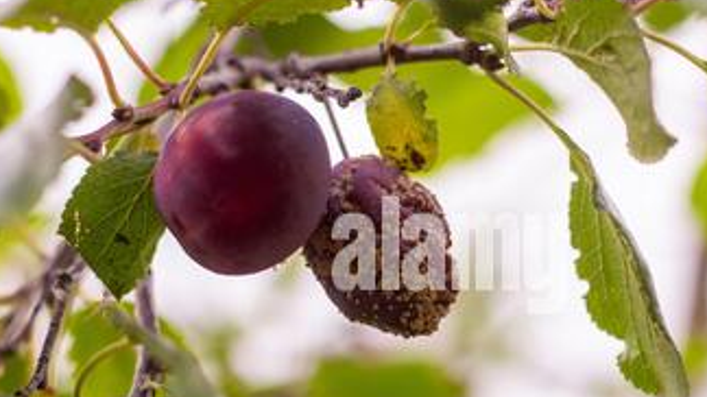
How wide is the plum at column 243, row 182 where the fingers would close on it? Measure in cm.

4 cm

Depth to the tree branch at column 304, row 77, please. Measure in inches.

22 in

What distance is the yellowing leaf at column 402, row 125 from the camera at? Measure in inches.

21 in

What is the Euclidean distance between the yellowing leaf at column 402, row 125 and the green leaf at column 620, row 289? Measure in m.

0.06 m

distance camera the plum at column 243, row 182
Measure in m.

0.51 m

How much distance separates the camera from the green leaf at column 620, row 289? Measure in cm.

53 cm

